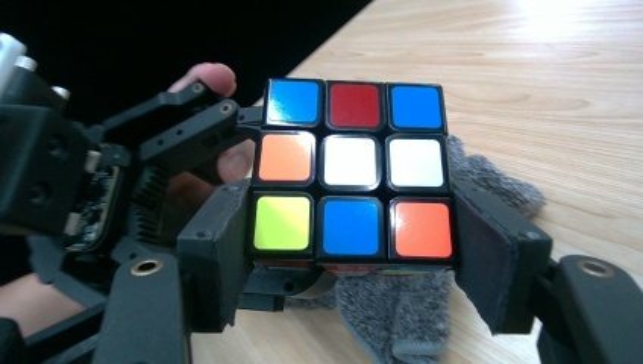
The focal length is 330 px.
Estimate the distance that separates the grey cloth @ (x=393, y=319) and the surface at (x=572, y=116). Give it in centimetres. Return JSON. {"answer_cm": 20.5}
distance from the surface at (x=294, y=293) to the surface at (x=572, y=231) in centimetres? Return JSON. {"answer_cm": 17.1}
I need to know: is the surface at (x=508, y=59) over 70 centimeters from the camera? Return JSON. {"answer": false}
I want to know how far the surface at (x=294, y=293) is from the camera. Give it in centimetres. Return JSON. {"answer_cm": 13.4}
